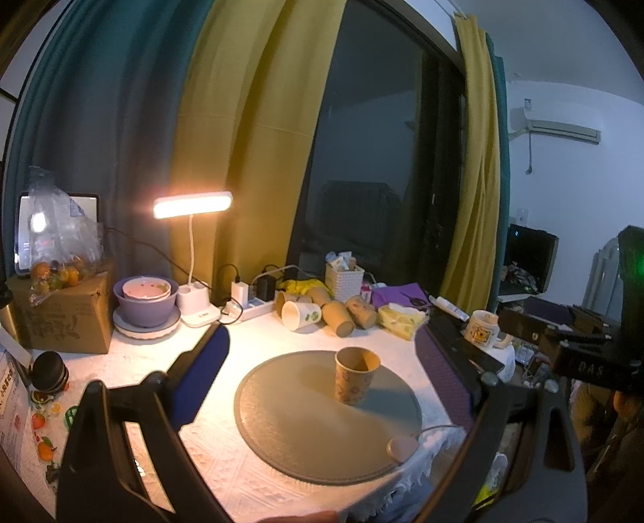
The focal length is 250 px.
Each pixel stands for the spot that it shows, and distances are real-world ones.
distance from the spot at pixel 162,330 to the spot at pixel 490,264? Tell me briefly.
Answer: Roughly 146 centimeters in a straight line.
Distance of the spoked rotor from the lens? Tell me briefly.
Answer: The camera can't see the spoked rotor from here.
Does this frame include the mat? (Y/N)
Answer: Y
